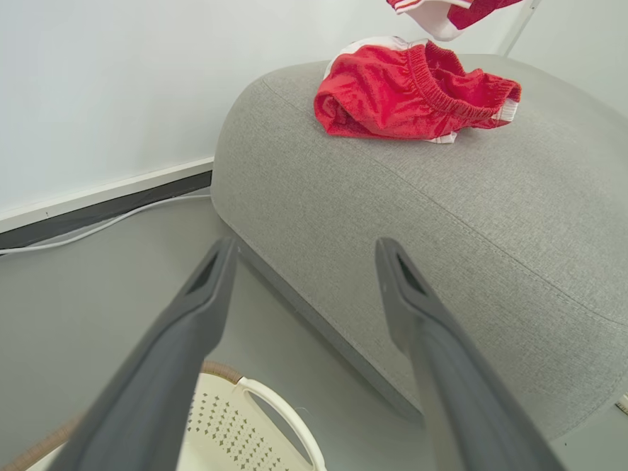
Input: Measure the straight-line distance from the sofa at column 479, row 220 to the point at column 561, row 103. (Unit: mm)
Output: Best guess: 430 mm.
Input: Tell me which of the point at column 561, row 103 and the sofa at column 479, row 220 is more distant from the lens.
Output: I'd go with the point at column 561, row 103.
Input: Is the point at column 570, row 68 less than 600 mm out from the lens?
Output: no
